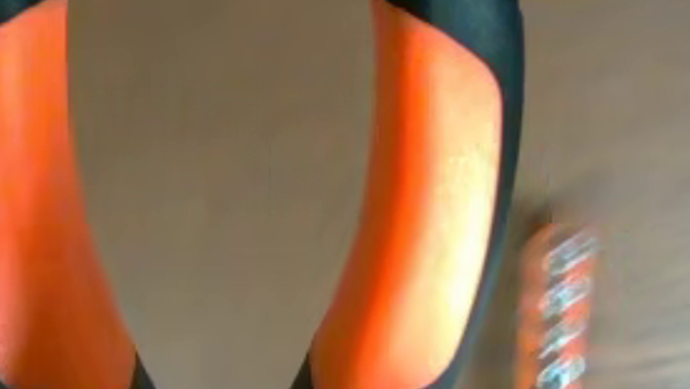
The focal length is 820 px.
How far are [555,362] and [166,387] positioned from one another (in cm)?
13.2

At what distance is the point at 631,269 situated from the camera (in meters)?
0.277

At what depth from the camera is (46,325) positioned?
0.068 m

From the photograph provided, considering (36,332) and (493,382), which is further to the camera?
(493,382)

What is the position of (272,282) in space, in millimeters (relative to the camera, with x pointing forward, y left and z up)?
(276, 25, -30)

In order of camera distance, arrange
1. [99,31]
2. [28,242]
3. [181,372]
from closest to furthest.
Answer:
[28,242]
[99,31]
[181,372]

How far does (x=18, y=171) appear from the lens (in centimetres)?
6.4

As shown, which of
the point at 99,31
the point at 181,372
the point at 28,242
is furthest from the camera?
the point at 181,372

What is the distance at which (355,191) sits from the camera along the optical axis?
270mm

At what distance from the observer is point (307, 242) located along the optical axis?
0.896 feet

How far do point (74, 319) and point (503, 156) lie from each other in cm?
4.0

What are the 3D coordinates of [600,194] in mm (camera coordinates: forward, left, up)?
(272, -80, 0)

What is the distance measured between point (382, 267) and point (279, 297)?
207 mm

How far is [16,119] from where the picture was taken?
62 millimetres

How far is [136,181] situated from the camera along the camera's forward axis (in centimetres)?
26.8

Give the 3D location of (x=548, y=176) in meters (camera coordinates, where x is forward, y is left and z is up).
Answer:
(0.270, -0.063, 0.006)

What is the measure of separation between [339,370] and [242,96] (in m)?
0.196

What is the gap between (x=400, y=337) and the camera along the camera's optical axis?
0.243ft

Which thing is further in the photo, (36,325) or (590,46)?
(590,46)

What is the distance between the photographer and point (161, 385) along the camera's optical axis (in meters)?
0.282

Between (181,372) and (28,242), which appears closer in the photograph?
(28,242)

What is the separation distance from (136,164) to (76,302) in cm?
20.4

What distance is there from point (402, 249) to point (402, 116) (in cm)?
1.2
